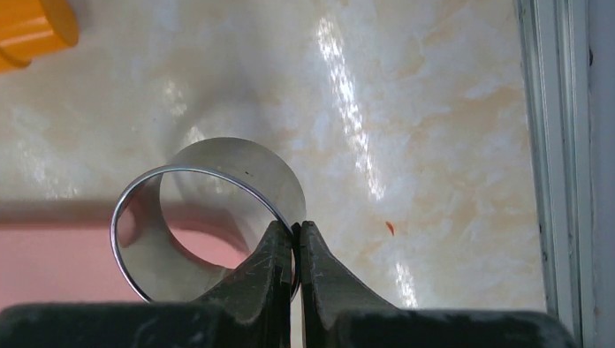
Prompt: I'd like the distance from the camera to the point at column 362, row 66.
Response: 174mm

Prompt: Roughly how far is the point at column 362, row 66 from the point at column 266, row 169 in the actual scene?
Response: 68mm

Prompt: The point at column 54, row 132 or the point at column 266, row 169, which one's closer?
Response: The point at column 266, row 169

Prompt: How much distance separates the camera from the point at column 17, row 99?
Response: 164mm

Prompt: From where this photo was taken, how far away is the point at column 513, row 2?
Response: 170mm

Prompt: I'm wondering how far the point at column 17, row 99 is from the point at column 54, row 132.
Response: 19mm

